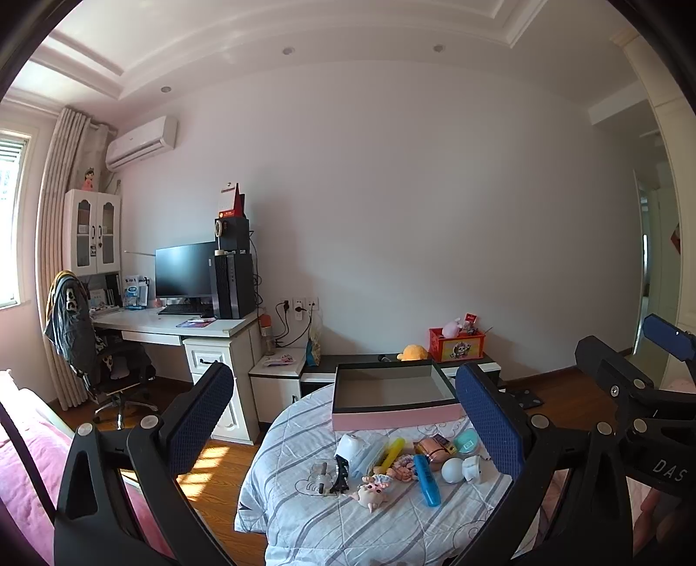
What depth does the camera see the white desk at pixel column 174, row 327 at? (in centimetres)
125.4 centimetres
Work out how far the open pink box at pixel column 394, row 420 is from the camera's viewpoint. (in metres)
0.504 metres
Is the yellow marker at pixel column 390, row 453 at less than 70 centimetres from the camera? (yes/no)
yes
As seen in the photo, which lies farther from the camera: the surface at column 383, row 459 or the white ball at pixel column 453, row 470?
the surface at column 383, row 459
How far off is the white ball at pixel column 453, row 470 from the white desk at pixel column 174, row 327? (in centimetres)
143.8 centimetres
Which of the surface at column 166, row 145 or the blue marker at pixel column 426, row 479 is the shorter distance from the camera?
the blue marker at pixel column 426, row 479
